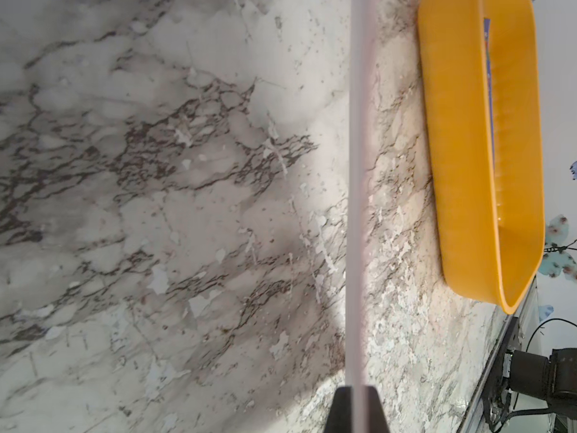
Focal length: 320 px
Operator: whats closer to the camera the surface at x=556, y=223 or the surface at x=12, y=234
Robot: I'd say the surface at x=12, y=234.
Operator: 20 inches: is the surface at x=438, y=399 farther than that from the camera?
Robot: no
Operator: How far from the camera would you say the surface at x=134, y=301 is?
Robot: The surface at x=134, y=301 sits about 6.0 inches away.
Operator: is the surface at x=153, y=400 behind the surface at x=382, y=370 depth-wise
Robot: no
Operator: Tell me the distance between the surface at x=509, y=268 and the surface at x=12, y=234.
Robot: approx 18.9 inches
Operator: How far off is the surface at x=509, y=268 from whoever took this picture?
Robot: About 15.6 inches.
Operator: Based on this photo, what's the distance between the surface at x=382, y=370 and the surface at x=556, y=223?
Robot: ~24.5 inches
